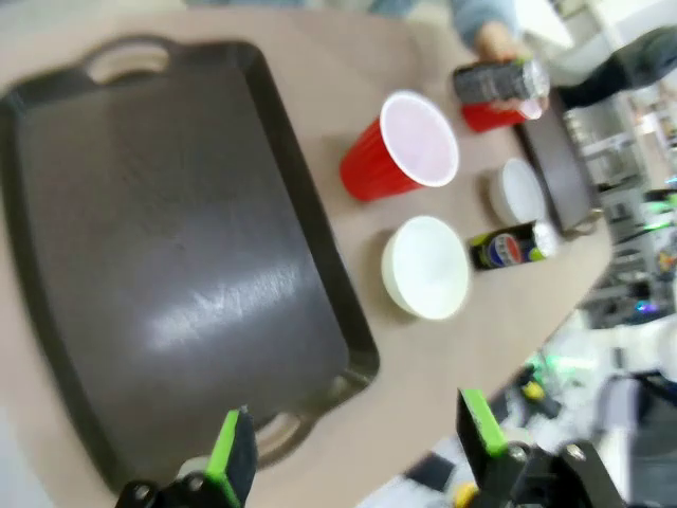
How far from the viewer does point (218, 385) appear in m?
0.31

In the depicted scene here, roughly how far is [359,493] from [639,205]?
236.1 cm

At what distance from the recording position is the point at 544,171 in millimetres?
678

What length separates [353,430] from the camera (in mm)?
375

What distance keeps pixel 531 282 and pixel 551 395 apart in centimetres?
35.1

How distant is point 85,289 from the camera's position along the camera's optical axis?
26.8 centimetres

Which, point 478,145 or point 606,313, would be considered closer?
point 478,145

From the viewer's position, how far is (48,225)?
0.26 m

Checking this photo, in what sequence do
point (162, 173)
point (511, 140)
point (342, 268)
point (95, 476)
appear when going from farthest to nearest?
point (511, 140), point (342, 268), point (162, 173), point (95, 476)

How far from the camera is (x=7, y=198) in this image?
0.763 feet

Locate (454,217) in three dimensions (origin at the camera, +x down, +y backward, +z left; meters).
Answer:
(-0.058, -0.508, -0.159)

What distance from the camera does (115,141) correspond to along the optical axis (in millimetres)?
298

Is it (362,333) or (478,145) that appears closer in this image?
(362,333)

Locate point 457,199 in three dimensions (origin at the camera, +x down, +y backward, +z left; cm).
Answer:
(-8.5, -51.9, -16.8)

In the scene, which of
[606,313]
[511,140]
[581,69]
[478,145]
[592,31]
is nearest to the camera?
[478,145]

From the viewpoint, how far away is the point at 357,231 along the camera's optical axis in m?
0.42

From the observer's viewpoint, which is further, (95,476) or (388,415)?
(388,415)

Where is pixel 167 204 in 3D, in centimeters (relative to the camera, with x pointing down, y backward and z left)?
(-4.9, -31.7, 15.2)

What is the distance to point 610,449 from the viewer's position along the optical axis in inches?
32.40

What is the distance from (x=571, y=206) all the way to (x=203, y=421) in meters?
0.80

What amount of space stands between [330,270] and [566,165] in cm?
68.6

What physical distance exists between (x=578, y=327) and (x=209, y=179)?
96.2 centimetres

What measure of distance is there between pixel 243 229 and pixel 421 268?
19.5 cm
